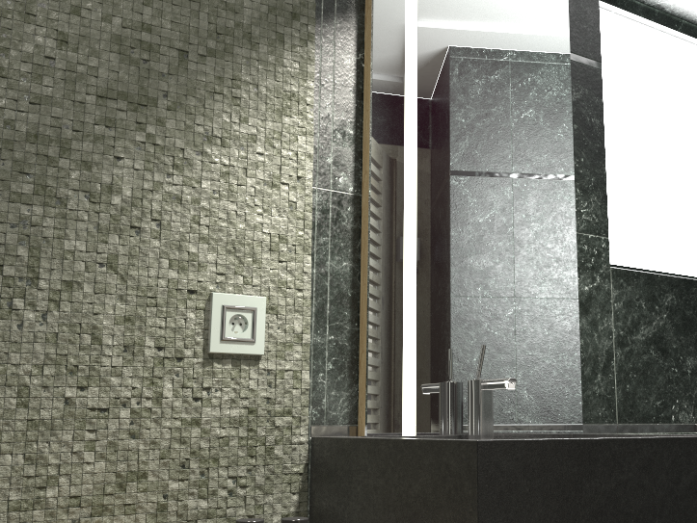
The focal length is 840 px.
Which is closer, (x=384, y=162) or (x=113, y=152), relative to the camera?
(x=113, y=152)

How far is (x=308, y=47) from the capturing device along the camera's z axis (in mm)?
2071

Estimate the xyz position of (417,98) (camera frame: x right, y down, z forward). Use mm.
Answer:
(179, -418, 2152)

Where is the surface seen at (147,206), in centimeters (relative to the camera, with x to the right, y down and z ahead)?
(-41, -11, 182)

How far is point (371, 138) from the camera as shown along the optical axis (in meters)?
2.07

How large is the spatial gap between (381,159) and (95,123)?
652 mm

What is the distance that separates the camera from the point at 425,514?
1489mm

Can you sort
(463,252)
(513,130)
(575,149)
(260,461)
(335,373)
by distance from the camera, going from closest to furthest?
1. (260,461)
2. (335,373)
3. (463,252)
4. (513,130)
5. (575,149)

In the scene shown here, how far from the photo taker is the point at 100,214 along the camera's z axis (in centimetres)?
177

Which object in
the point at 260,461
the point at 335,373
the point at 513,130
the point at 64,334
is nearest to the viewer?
the point at 64,334

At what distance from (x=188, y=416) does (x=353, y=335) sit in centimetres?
43

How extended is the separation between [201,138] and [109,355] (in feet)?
1.67

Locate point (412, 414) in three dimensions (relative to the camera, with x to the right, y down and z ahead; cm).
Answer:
(15, 36, 199)

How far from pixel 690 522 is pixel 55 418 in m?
1.24

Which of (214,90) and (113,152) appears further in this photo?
(214,90)

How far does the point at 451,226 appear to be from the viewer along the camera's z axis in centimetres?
214

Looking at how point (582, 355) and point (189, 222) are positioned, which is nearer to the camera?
point (189, 222)

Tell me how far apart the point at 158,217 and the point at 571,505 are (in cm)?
102

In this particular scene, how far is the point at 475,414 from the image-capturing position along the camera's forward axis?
2005 mm

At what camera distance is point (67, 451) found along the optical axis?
1.68 m

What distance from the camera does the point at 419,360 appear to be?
2030mm

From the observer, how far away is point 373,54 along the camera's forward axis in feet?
6.91

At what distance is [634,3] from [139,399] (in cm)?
228
